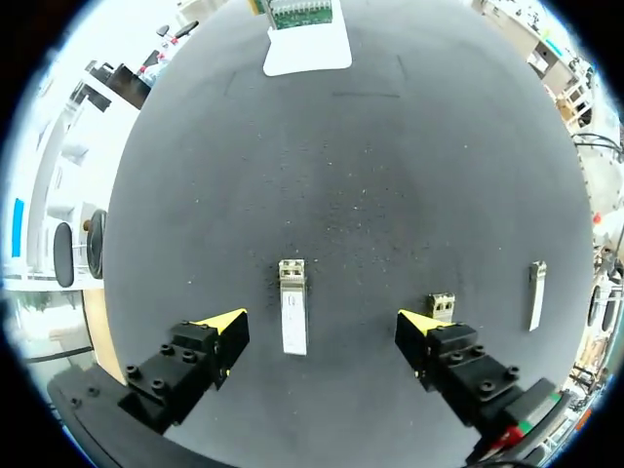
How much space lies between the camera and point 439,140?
11.6 cm

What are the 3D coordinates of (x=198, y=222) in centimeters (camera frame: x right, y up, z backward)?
(-8.8, 1.1, -12.8)

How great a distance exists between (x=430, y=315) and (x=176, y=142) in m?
0.24

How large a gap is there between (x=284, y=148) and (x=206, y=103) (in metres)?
0.11

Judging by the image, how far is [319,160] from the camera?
0.12m

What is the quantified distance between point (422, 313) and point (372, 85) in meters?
0.17

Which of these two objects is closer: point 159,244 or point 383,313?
point 383,313

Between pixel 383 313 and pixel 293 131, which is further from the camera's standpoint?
pixel 293 131

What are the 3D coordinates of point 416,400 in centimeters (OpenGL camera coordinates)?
(6.5, -11.1, -9.6)

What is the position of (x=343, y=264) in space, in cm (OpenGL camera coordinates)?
(1.2, -1.5, -11.4)

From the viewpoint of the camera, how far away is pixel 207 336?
0.212 ft

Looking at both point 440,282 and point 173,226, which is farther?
point 173,226

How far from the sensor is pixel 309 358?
0.11 m

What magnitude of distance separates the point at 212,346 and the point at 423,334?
8.5cm

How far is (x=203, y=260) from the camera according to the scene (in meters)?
0.12

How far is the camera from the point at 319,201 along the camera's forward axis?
0.12 metres

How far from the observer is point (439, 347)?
56 millimetres

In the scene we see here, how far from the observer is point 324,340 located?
110mm

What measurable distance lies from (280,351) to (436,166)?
15.5cm

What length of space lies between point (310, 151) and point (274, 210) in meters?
0.04

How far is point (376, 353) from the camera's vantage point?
0.345ft
